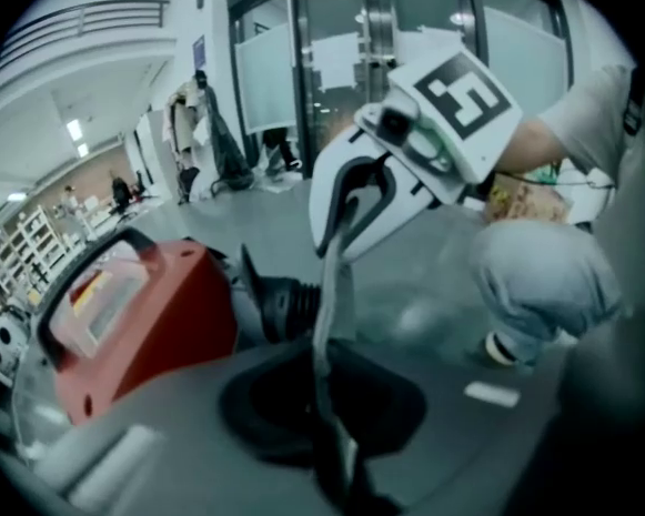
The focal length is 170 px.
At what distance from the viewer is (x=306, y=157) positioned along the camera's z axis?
5.567ft

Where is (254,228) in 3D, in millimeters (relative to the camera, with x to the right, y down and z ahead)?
(-441, -197, 1029)

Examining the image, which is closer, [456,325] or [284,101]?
[456,325]

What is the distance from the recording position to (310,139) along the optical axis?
1602 mm

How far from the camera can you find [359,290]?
0.61 metres

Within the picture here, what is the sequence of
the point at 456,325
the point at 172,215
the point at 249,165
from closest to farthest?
1. the point at 456,325
2. the point at 172,215
3. the point at 249,165

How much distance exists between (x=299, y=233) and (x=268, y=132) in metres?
2.25

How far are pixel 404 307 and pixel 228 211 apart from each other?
146.4 cm

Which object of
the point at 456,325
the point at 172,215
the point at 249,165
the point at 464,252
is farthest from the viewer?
the point at 249,165

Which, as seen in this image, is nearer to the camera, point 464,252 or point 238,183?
point 464,252

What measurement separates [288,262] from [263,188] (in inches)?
49.15

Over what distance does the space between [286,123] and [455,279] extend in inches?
87.32

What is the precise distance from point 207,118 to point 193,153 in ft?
2.68

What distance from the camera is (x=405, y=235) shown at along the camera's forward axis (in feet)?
2.90

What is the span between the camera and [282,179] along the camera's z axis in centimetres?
184.7

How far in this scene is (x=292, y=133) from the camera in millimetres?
2085

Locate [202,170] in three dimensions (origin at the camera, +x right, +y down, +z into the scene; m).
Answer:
(-1.490, -1.105, 1.657)

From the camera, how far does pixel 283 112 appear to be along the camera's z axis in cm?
155.8

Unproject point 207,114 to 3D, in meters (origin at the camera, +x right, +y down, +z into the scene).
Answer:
(-1.262, -1.603, 1.261)

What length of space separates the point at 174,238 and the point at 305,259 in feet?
3.71

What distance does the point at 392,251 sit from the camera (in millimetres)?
787

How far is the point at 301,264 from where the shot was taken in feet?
2.40

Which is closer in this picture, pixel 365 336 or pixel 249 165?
pixel 365 336
